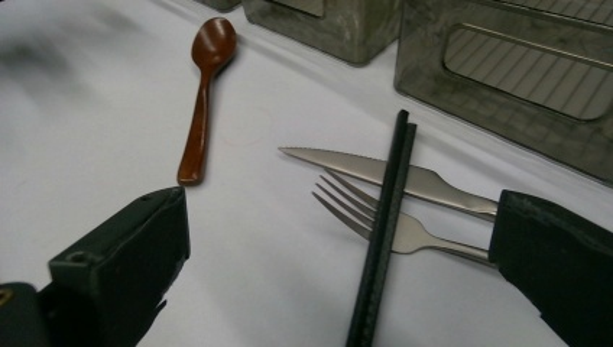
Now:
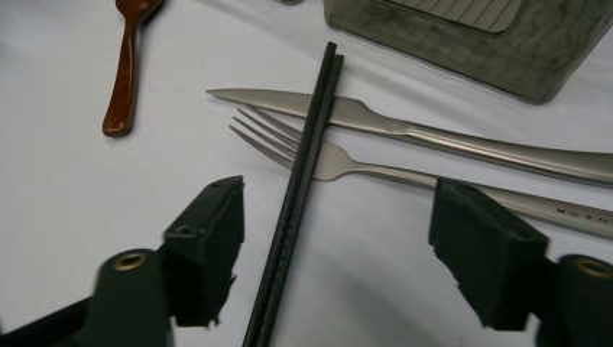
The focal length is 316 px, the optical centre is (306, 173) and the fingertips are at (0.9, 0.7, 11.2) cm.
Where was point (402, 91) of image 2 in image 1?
[476, 165]
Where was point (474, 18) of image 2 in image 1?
[562, 102]
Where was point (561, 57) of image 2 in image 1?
out of view
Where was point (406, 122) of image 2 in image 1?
[486, 199]
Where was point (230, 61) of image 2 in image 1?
[300, 119]
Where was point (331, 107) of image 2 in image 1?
[406, 176]
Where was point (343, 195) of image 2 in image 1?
[422, 272]
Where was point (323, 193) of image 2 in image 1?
[400, 266]
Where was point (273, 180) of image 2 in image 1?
[348, 247]
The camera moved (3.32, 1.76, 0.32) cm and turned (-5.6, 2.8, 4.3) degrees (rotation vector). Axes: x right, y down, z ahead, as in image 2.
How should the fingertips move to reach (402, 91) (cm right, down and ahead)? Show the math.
In image 1: (476, 165)
Lens distortion: small
Corrected for the turn = (476, 165) rotated by (5.6, -2.8, -4.3) degrees = (456, 123)
Shift in x = 456 − 402 = 54 px
Pixels from centre = 456 − 306 = 150 px
Depth = (focal length × move right − pixels from centre × move ahead) ÷ shift = (316 × 3.32 − 150 × 0.32) ÷ 54 = (1049.12 − 48) ÷ 54 = 1001.12 ÷ 54 = 18.5 cm
Right of the camera = (x − centre x) × depth ÷ focal length = (402 − 306) × 18.5 ÷ 316 = 5.6 cm
Down from the camera = (y − centre y) × depth ÷ focal length = (91 − 173) × 18.5 ÷ 316 = -4.8 cm
Offset = (right, down, depth) − fingertips = (5.6, -4.8, 18.5) − (0.9, 0.7, 11.2) = (4.7, -5.5, 7.3) cm
Between the fingers? no
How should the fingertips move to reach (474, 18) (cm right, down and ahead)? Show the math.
In image 1: (562, 102)
Lens distortion: small
Corrected for the turn = (562, 102) rotated by (5.6, -2.8, -4.3) degrees = (537, 54)
Shift in x = 537 − 474 = 63 px
Pixels from centre = 537 − 306 = 231 px
Depth = (focal length × move right − pixels from centre × move ahead) ÷ shift = (316 × 3.32 − 231 × 0.32) ÷ 63 = (1049.12 − 73.92) ÷ 63 = 975.2 ÷ 63 = 15.5 cm
Right of the camera ≈ 8.4 cm
Down from the camera ≈ -7.7 cm
Offset = (right, down, depth) − fingertips = (8.4, -7.7, 15.5) − (0.9, 0.7, 11.2) = (7.5, -8.4, 4.3) cm
Between the fingers? no
